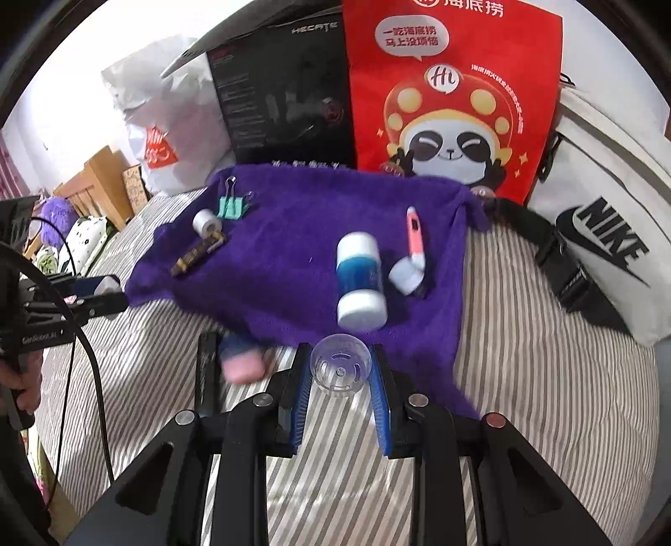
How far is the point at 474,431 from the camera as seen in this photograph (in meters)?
0.06

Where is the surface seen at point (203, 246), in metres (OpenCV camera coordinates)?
(-0.160, -0.045, 0.268)

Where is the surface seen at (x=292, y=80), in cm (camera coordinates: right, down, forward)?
(-6.0, -25.6, 24.3)

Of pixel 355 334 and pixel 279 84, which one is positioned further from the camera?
pixel 279 84

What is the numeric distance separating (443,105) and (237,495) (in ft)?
1.03

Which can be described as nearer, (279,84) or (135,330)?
(135,330)

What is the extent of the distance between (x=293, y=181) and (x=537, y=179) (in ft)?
1.02

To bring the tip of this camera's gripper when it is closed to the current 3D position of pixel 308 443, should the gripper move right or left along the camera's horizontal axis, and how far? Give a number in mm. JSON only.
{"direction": "left", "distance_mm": 24}

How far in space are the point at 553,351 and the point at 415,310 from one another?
0.14m

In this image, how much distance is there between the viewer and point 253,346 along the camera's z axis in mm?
188

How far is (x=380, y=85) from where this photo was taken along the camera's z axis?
0.700 feet

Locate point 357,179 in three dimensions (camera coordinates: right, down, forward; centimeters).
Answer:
(1.9, -12.3, 28.3)

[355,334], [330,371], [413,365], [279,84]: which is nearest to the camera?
[330,371]

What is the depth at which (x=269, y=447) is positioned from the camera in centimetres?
6.4

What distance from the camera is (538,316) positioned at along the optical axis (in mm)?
191

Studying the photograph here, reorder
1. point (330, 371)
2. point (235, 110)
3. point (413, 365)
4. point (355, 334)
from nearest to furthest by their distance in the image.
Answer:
point (330, 371)
point (413, 365)
point (355, 334)
point (235, 110)

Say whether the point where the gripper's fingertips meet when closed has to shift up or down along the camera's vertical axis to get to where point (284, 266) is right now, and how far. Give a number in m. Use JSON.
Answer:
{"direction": "up", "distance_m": 0.055}

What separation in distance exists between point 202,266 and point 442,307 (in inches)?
9.82

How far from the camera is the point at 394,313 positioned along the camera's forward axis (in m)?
0.20

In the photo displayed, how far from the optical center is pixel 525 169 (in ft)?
0.72

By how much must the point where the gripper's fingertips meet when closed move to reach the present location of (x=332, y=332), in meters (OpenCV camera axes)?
(-0.007, 0.000, 0.071)

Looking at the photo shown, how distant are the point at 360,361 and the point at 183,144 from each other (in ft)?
1.31

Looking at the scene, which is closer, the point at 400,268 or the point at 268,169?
the point at 400,268

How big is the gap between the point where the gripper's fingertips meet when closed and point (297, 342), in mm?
52

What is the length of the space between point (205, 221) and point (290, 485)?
0.28 metres

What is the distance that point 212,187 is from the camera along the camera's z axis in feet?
1.04

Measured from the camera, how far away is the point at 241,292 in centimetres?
23.5
